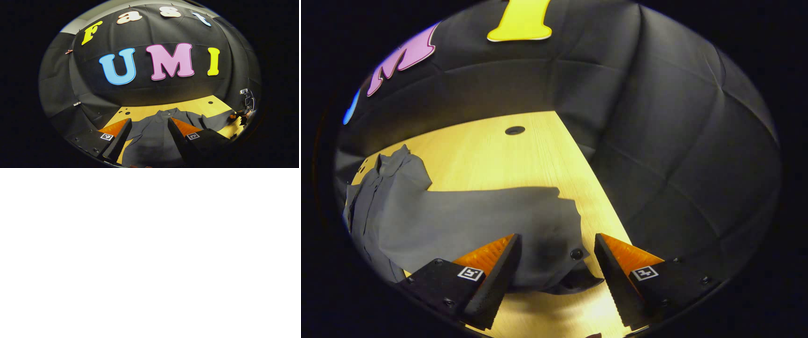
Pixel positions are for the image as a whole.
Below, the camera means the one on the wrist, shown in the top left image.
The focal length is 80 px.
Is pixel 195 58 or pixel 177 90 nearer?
pixel 195 58

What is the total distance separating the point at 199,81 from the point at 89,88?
1.149 m

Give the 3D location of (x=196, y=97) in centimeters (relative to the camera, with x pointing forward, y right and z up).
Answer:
(64.5, 48.5, -13.0)

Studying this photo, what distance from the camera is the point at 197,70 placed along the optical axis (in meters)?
0.526

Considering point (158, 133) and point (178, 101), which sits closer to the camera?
point (158, 133)

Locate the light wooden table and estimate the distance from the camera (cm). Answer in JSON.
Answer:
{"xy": [193, 107], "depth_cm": 57.4}

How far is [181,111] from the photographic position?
1.884 ft

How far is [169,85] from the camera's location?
617 mm

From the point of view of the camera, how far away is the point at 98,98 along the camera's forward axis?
2.326 ft

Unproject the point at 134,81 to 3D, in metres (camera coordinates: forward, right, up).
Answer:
(0.613, -0.119, 0.042)

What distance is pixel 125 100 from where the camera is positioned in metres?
0.727

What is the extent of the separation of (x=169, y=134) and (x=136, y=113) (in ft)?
1.353

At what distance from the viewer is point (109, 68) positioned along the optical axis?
0.564 metres

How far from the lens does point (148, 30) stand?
424 millimetres

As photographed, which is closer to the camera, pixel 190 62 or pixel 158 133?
pixel 158 133

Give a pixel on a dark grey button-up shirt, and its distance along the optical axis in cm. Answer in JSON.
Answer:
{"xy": [152, 138], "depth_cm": 33.1}

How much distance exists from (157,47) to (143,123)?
64.4cm

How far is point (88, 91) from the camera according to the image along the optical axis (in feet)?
2.170

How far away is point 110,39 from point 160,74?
1.841 ft
